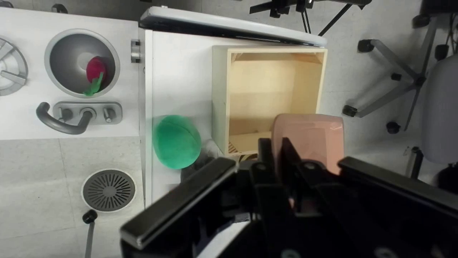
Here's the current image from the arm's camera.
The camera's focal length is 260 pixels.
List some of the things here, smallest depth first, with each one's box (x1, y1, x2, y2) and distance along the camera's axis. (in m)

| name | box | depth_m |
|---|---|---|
| green bowl | [152, 115, 201, 169] | 0.311 |
| light wooden box | [212, 46, 327, 157] | 0.380 |
| gray faucet | [36, 102, 93, 135] | 0.523 |
| metal sink | [45, 29, 120, 98] | 0.650 |
| red toy vegetable | [86, 57, 107, 83] | 0.659 |
| gray office chair | [408, 54, 458, 194] | 1.173 |
| round floor vent | [82, 169, 136, 212] | 1.242 |
| gray office chair | [342, 17, 438, 134] | 1.431 |

